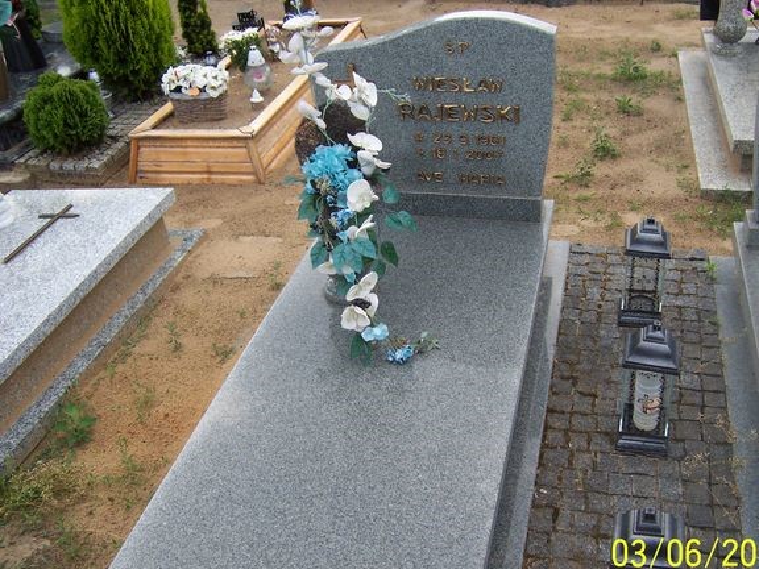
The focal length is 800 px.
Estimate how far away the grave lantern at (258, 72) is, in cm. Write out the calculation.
Opposite edges: (258, 48), (251, 89)
Real span: about 22.0 cm
Apparent span = sqrt((258 - 251)^2 + (89 - 48)^2) = 42 px
Distance from the camera = focal length * real span / apparent span = 800 * 22.0 / 42 = 419.0 cm
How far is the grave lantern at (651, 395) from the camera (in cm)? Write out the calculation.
Opposite edges: (655, 321), (644, 454)
Real span: about 36.8 cm
Apparent span = sqrt((655 - 644)^2 + (454 - 321)^2) = 133 px
Distance from the camera = focal length * real span / apparent span = 800 * 36.8 / 133 = 221.4 cm
